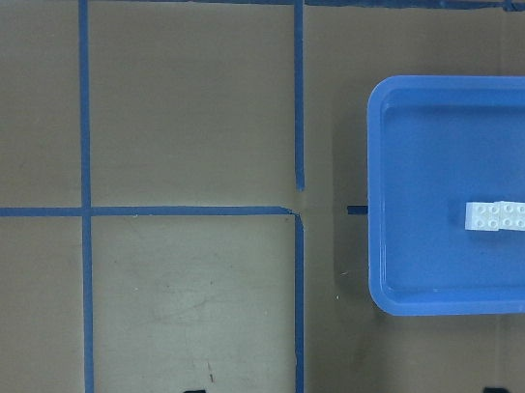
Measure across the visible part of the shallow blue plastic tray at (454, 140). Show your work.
Real size ≈ 26.4 cm
Opposite edges: (493, 77), (493, 312)
Size in pixels = 312 − 77 = 235 px
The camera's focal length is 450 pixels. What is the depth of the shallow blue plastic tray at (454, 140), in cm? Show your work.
Depth = focal length × real size ÷ size in pixels = 450 × 26.4 ÷ 235 = 50.6 cm
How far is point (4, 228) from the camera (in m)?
0.503
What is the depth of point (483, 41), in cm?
52.8
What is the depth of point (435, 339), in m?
0.536
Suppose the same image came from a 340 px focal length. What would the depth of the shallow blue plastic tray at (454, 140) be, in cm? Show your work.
Depth = focal length × real size ÷ size in pixels = 340 × 26.4 ÷ 235 = 38.2 cm
